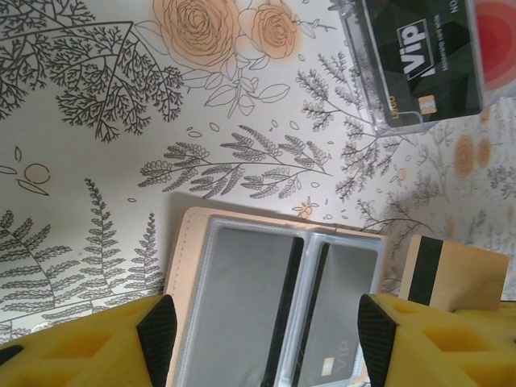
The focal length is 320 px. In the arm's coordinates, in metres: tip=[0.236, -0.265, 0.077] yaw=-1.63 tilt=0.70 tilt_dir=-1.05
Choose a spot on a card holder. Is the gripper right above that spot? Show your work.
Card holder: pixel (395, 126)
Spot straight below the gripper: (191, 262)
Error right in the image ≈ 0.143 m
Error up in the image ≈ 0.068 m
Image right, in the arm's axes = (cos(yaw), sin(yaw)) = (cos(-1.63), sin(-1.63)) = (-0.059, -0.998)
Image up, in the arm's axes = (-sin(yaw), cos(yaw)) = (0.998, -0.059)
Move = error right × image right + error up × image up = 0.143 × (-0.059, -0.998) + 0.068 × (0.998, -0.059) = (0.059, -0.147) m
Target = tip + move = (0.236, -0.265) + (0.059, -0.147) = (0.295, -0.412) m
Distance to move = √(0.059² + (-0.147)²) = 0.158 m
Lined up (within 0.02 m)? 0.158 ≥ 0.02, so no
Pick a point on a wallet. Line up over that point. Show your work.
Wallet: pixel (184, 275)
Spot straight below the gripper: (191, 262)
Error right in the image ≈ -0.004 m
Error up in the image ≈ -0.005 m
Image right, in the arm's axes = (cos(yaw), sin(yaw)) = (cos(-1.63), sin(-1.63)) = (-0.059, -0.998)
Image up, in the arm's axes = (-sin(yaw), cos(yaw)) = (0.998, -0.059)
Move = error right × image right + error up × image up = -0.004 × (-0.059, -0.998) + (-0.005) × (0.998, -0.059) = (-0.005, 0.004) m
Target = tip + move = (0.236, -0.265) + (-0.005, 0.004) = (0.231, -0.261) m
Distance to move = √((-0.005)² + 0.004²) = 0.006 m
Lined up before the move (within 0.02 m)? 0.006 < 0.02, so yes
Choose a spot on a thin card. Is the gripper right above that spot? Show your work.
Thin card: pixel (468, 275)
Spot straight below the gripper: (191, 262)
Error right in the image ≈ 0.157 m
Error up in the image ≈ -0.027 m
Image right, in the arm's axes = (cos(yaw), sin(yaw)) = (cos(-1.63), sin(-1.63)) = (-0.059, -0.998)
Image up, in the arm's axes = (-sin(yaw), cos(yaw)) = (0.998, -0.059)
Move = error right × image right + error up × image up = 0.157 × (-0.059, -0.998) + (-0.027) × (0.998, -0.059) = (-0.036, -0.155) m
Target = tip + move = (0.236, -0.265) + (-0.036, -0.155) = (0.200, -0.420) m
Distance to move = √((-0.036)² + (-0.155)²) = 0.159 m
Lined up (within 0.02 m)? 0.159 ≥ 0.02, so no
